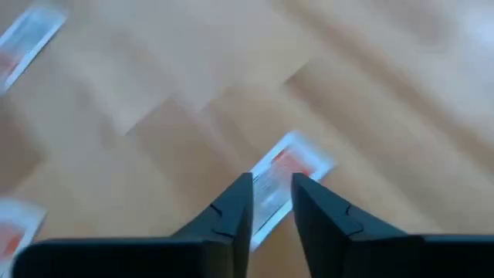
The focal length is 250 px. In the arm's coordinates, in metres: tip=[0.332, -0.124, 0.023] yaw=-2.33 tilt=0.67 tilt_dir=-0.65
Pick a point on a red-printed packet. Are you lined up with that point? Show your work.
Red-printed packet: pixel (282, 177)
Where the gripper would land if lowered straight down: (274, 191)
Error right in the image ≈ 0.005 m
Error up in the image ≈ 0.008 m
Image right, in the arm's axes = (cos(yaw), sin(yaw)) = (cos(-2.33), sin(-2.33)) = (-0.688, -0.725)
Image up, in the arm's axes = (-sin(yaw), cos(yaw)) = (0.725, -0.688)
Move = error right × image right + error up × image up = 0.005 × (-0.688, -0.725) + 0.008 × (0.725, -0.688) = (0.002, -0.009) m
New position = tip + move = (0.332, -0.124) + (0.002, -0.009) = (0.334, -0.133) m
Distance to move = √(0.002² + (-0.009)²) = 0.009 m
Lined up (within 0.02 m)? 0.009 < 0.02, so yes
